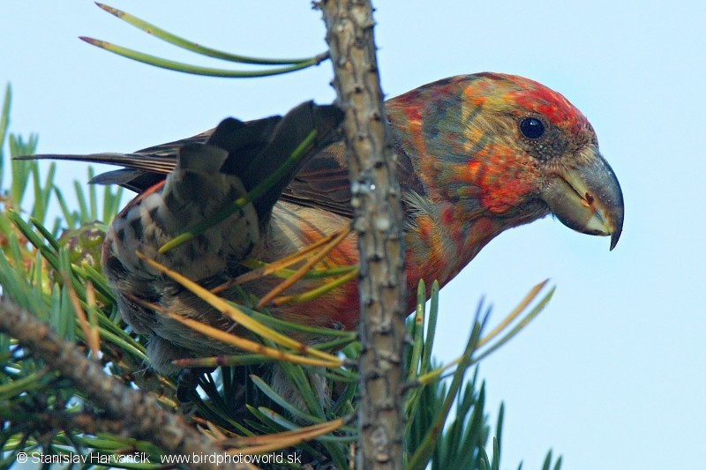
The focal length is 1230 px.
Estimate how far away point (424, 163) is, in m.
0.32
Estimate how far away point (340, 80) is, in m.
0.19
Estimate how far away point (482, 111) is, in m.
0.33
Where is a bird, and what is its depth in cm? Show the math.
Position in the image: (440, 182)
Endpoints: (105, 253), (595, 143)
Span in the image = √((595 - 105)² + (253 - 143)²) = 502 px
Actual span ≈ 12.0 cm
Distance from the camera = focal length × actual span / span in the image = 1230 × 12.0 / 502 = 29.4 cm
